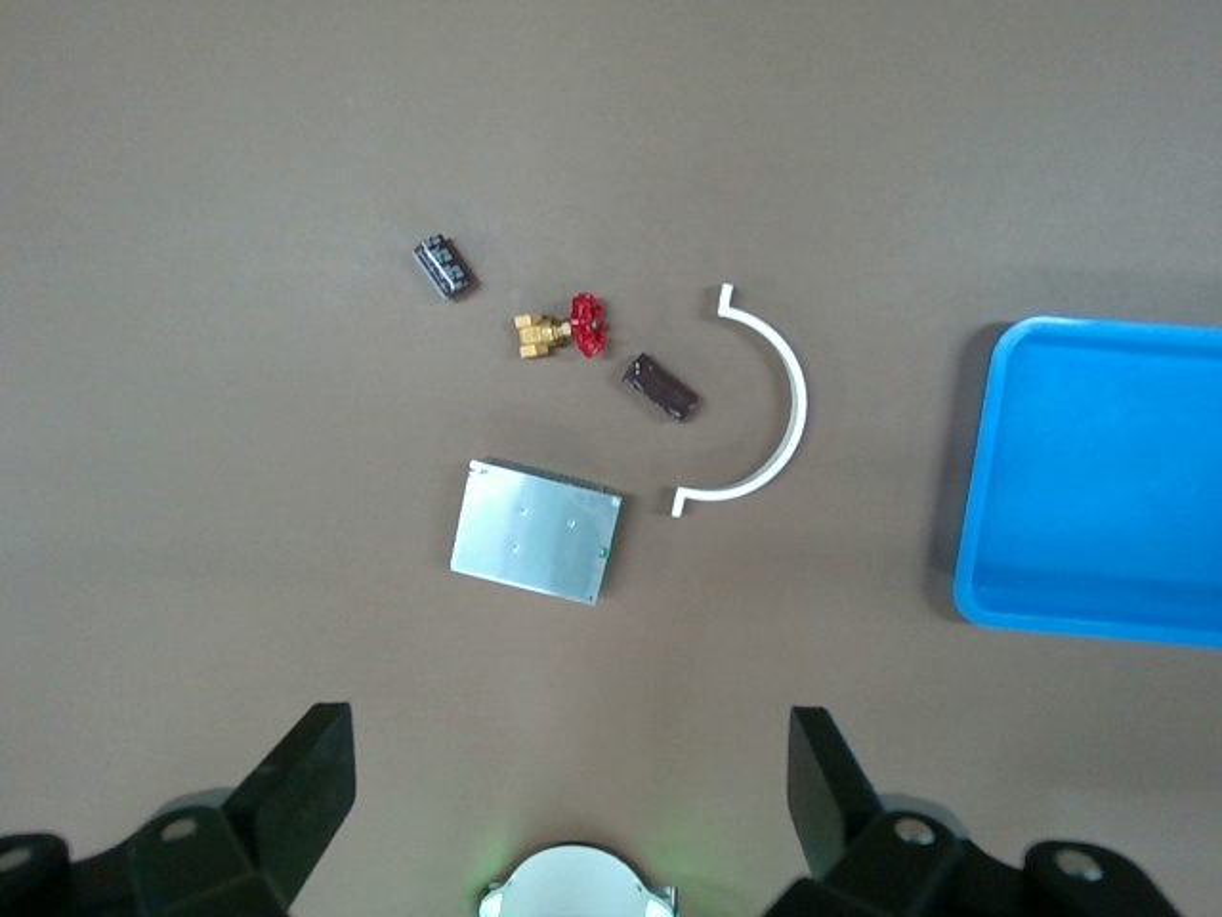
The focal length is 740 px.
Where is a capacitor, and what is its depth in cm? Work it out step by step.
Pixel: (659, 384)
Edge pixels: (633, 365), (689, 410)
Size in pixels = sqrt((689 - 633)^2 + (410 - 365)^2) = 72 px
Actual size ≈ 6.0 cm
Depth = focal length * actual size / size in pixels = 740 * 6.0 / 72 = 61.7 cm
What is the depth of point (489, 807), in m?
0.715
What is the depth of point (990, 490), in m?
0.635
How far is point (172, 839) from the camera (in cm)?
10.2
